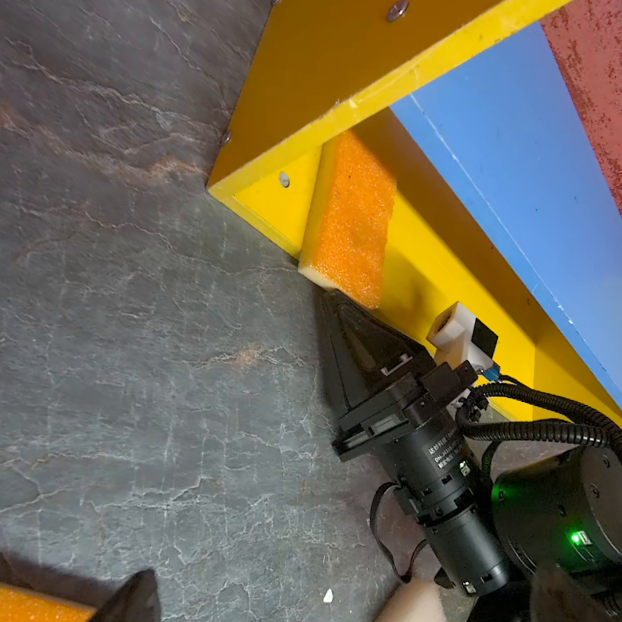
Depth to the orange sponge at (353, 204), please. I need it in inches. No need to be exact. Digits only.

13

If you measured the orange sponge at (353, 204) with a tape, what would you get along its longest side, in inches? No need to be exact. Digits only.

4

